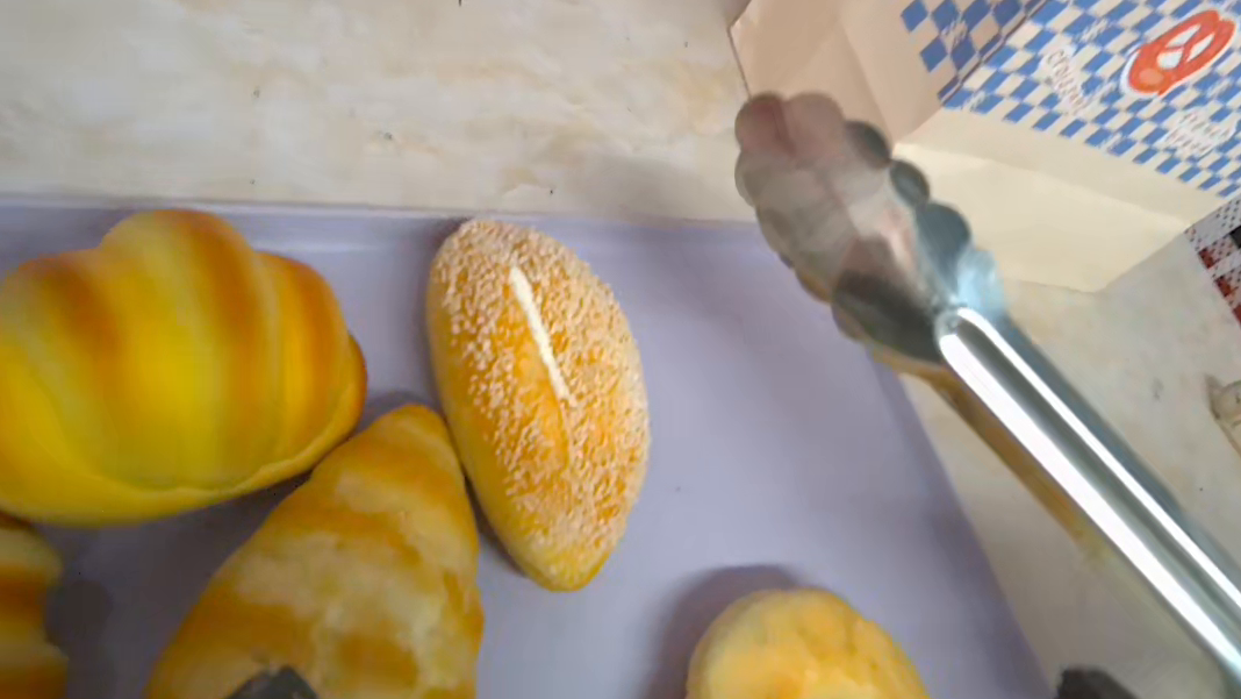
Q1. With pixel rows counted downward from the top edge, which has the smaller row number, the croissant or the seeded bun?
A1. the seeded bun

Q2. Viewing this photo on a small screen that starts at the top and scrolls down, which of the croissant or the seeded bun comes into view first?
A2. the seeded bun

Q3. Suppose the lens faces south horizontally: is the croissant more to the west or east of the image centre?
A3. east

Q4. Using clock directions with 12 straight ahead, is the croissant nearer 9 o'clock or 3 o'clock for someone in front of the camera facing it?
A4. 3 o'clock

